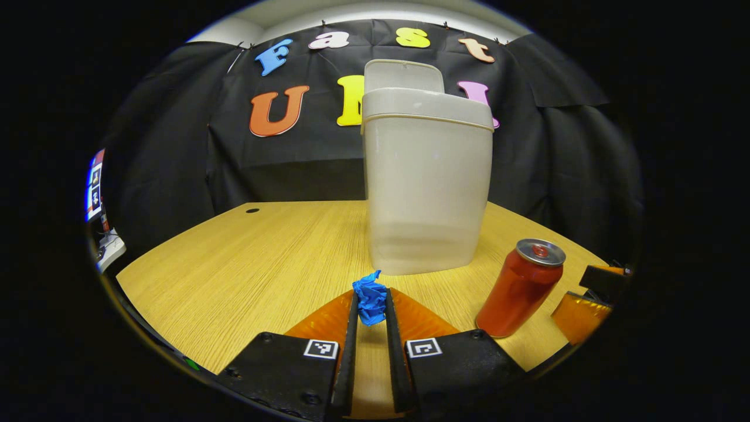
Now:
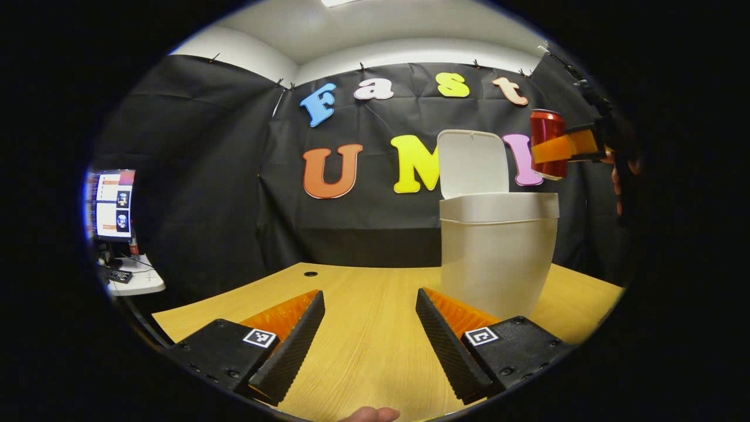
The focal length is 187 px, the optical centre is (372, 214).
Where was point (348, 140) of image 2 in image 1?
[296, 83]
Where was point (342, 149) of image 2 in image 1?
[289, 91]
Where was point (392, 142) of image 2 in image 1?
[339, 81]
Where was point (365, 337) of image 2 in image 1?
[281, 260]
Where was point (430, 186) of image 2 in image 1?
hidden
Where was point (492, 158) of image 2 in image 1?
[426, 85]
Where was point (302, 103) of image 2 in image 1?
[257, 58]
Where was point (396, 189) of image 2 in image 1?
[339, 122]
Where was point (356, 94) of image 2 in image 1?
[311, 45]
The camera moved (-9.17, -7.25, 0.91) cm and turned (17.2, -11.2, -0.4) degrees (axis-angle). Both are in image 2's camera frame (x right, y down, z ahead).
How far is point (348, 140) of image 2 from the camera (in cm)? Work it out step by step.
Match in image 1: (296, 83)
Lens distortion: too large to triangulate
Depth by eye ≈ 80.7 cm
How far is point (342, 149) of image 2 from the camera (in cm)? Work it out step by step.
Match in image 1: (289, 91)
Lens distortion: too large to triangulate
Depth by eye ≈ 78.7 cm
